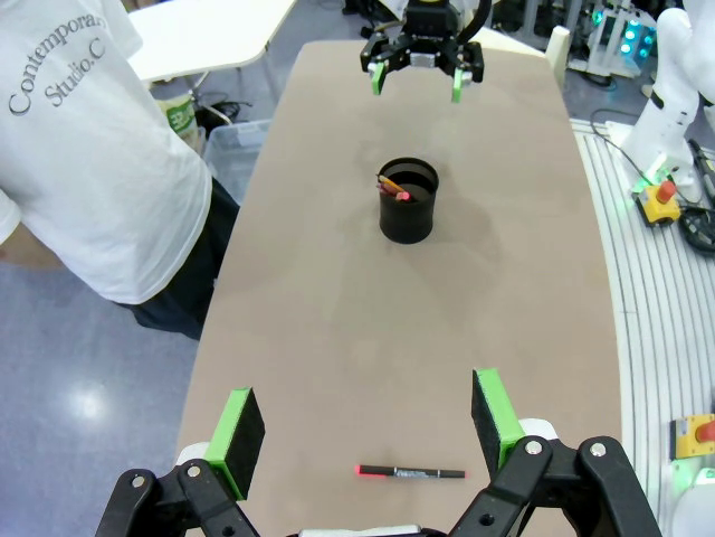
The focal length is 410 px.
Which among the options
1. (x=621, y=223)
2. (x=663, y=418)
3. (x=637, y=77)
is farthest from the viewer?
(x=637, y=77)

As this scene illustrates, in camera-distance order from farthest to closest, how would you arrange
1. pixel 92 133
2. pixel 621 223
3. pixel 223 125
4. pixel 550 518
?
1. pixel 223 125
2. pixel 621 223
3. pixel 92 133
4. pixel 550 518

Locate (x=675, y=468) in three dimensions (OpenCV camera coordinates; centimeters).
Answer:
(55.8, 33.5, 50.3)

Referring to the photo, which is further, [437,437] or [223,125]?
[223,125]

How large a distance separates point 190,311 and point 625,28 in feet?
10.036

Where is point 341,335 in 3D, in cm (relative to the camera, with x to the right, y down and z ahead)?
(-2.6, 7.5, 54.2)

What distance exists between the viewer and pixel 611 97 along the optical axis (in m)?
2.017

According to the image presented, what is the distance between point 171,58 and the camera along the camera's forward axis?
3.072 ft

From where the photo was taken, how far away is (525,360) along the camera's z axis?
50.5 centimetres

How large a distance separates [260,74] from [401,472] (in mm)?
2573

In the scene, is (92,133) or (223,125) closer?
(92,133)

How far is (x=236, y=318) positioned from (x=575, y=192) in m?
0.591

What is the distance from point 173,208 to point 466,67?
1.811ft

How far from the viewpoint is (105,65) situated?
1.538ft

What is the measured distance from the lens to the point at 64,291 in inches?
67.69

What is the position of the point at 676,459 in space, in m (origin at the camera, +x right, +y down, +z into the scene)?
(0.554, 0.316, 0.503)

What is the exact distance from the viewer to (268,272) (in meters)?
0.592

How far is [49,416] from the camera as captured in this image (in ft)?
4.661

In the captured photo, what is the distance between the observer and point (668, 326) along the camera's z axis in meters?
0.634

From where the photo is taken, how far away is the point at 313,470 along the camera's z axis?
46.1 cm

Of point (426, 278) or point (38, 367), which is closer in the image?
point (426, 278)

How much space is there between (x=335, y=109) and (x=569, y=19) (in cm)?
211.1

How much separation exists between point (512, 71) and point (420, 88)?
0.764 ft
